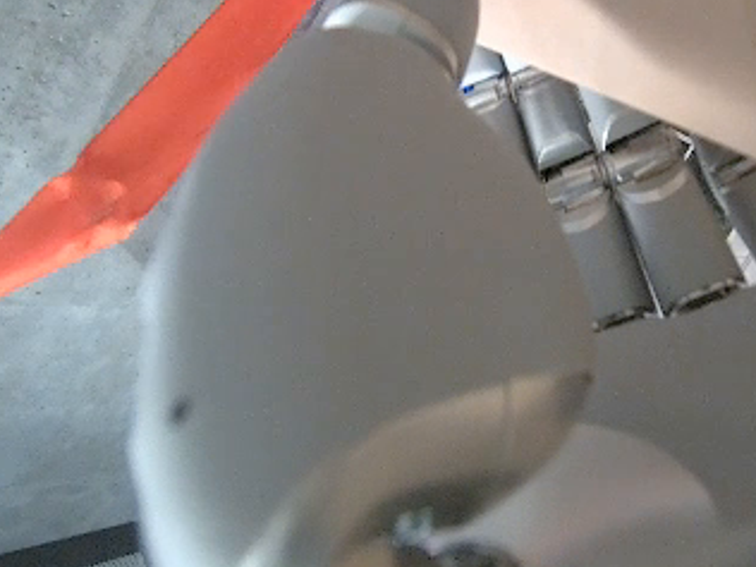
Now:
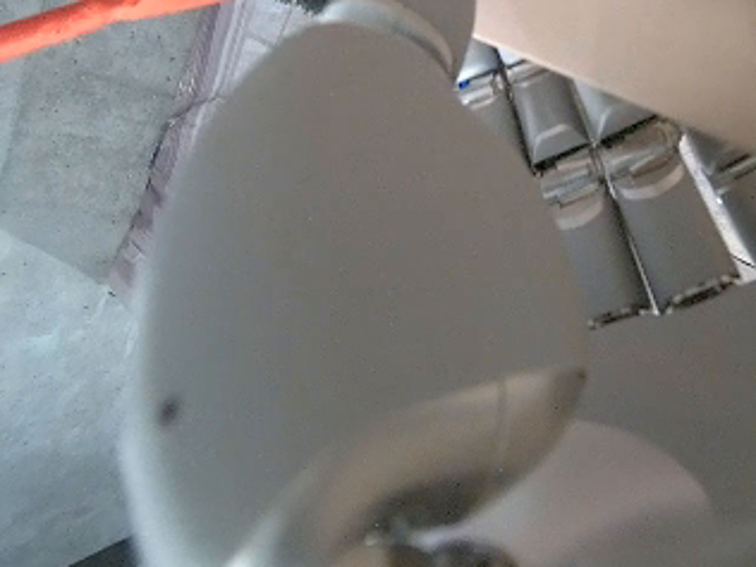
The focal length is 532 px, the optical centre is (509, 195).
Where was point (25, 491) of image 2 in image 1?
[30, 455]
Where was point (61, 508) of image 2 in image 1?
[58, 480]
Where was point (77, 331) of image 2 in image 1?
[114, 310]
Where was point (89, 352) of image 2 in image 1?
[120, 333]
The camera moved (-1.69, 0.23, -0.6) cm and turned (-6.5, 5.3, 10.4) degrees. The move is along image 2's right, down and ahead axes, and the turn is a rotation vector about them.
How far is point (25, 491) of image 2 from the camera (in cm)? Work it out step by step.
In image 1: (30, 455)
Lens distortion: small, but non-square pixels can throw off triangulation
Depth ≈ 105.4 cm
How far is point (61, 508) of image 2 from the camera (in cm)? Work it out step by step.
In image 1: (58, 480)
Lens distortion: small, but non-square pixels can throw off triangulation
Depth ≈ 112.8 cm
